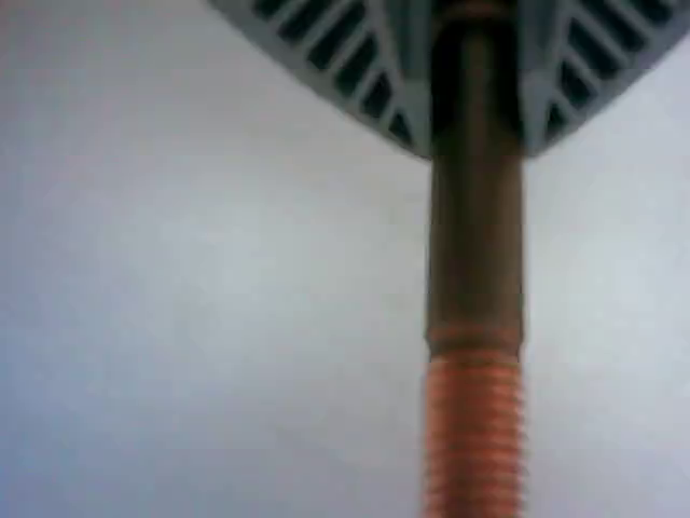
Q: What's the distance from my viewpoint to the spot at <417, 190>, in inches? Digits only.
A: 6.2
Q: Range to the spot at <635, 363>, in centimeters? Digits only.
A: 15.4
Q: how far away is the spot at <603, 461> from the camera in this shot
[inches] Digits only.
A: 6.8
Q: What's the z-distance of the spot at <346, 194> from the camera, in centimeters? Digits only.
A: 16.6
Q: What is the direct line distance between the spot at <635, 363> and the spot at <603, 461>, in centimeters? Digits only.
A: 4.4
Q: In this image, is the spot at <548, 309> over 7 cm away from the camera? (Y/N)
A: Y
